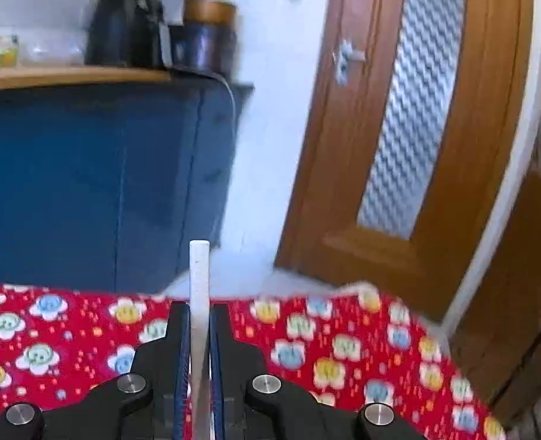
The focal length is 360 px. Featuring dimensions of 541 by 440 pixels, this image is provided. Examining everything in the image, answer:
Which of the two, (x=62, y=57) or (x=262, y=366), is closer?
(x=262, y=366)

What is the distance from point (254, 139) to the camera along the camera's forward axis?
5.026ft

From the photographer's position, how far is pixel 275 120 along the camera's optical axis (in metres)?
1.483

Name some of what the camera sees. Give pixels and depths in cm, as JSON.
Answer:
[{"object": "wooden door", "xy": [415, 82], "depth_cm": 126.1}, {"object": "thin white chopstick", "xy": [198, 287], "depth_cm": 12.1}]

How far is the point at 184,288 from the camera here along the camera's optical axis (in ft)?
4.589

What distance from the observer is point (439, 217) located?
4.582 ft

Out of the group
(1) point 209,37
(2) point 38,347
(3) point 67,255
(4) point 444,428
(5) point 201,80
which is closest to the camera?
(2) point 38,347

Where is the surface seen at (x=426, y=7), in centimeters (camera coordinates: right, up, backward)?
(65.2, 80.9, -114.5)

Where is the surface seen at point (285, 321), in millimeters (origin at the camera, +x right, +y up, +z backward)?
(20, -116, -404)

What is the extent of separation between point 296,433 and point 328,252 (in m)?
1.539

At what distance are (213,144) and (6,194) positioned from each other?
888 mm

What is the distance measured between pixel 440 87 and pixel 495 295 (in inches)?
32.07

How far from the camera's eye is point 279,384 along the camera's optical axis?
0.081 m

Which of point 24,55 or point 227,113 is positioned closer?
point 24,55

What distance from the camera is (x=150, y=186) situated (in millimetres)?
1001

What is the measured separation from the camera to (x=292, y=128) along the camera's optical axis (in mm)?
1471

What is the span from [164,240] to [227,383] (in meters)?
1.175

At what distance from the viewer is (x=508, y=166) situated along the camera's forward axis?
123.7 cm
